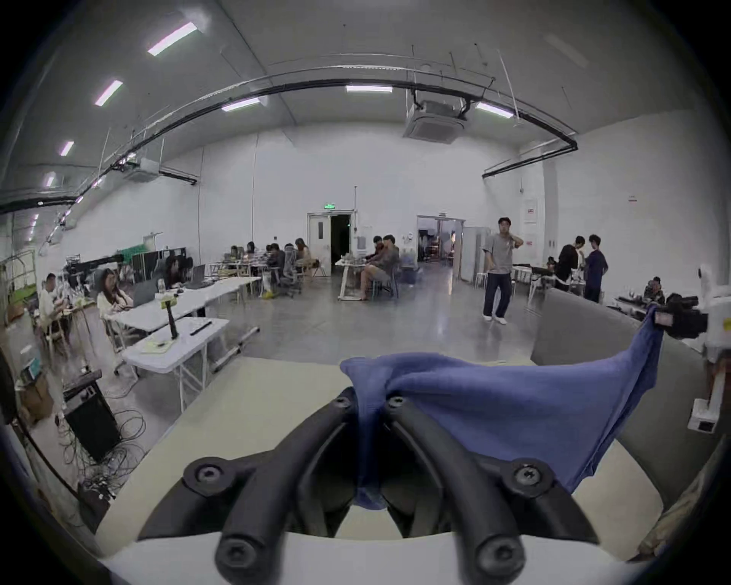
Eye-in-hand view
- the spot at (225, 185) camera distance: 599cm
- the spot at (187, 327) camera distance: 102cm
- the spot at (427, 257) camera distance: 747cm
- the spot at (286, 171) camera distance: 607cm
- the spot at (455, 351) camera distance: 246cm
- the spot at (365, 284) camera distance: 417cm
